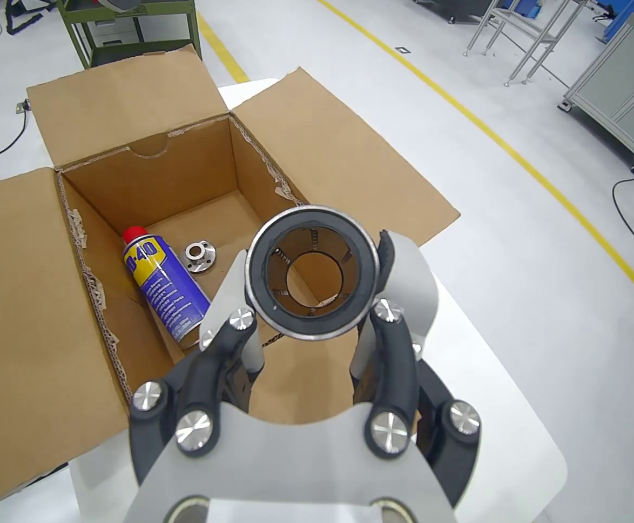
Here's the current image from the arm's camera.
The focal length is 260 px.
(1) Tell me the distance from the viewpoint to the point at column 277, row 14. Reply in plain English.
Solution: Judging by eye, the point at column 277, row 14 is 2211 mm from the camera.
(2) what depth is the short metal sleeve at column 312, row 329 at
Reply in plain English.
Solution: The camera's distance to the short metal sleeve at column 312, row 329 comes out to 95 mm.
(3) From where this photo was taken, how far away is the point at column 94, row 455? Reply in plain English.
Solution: The distance from the camera to the point at column 94, row 455 is 285 mm.
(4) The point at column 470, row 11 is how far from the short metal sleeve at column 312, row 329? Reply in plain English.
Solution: Measured point to point, the short metal sleeve at column 312, row 329 and the point at column 470, row 11 are 4296 mm apart.
